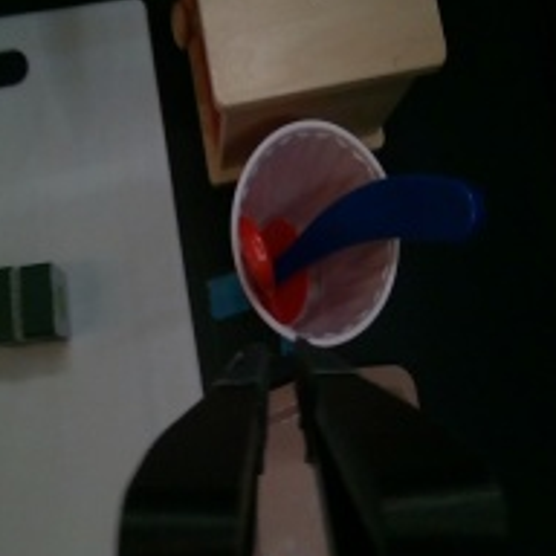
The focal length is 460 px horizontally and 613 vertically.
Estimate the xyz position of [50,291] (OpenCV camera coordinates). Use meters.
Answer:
(-0.155, 0.007, 0.301)

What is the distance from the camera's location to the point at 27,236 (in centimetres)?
34.2

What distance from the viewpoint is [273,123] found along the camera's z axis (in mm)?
315

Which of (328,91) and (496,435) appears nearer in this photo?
(328,91)

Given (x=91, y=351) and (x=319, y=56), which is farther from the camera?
(x=91, y=351)

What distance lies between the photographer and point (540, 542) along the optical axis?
0.378 meters

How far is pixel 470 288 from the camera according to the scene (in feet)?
1.327

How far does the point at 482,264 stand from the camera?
0.410m

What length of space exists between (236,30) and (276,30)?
0.024 metres

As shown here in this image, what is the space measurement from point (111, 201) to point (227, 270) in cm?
10.0

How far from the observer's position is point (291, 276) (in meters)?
0.329

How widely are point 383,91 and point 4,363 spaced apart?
0.311 m

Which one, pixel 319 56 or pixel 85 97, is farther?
pixel 85 97

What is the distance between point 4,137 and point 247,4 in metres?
0.213

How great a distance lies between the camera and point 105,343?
342 mm

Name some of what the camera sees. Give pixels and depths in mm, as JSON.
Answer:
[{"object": "cup", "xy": [346, 296], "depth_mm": 309}]

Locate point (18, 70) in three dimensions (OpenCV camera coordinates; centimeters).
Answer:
(-20.7, -12.4, 35.9)

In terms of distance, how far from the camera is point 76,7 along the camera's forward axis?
374 millimetres
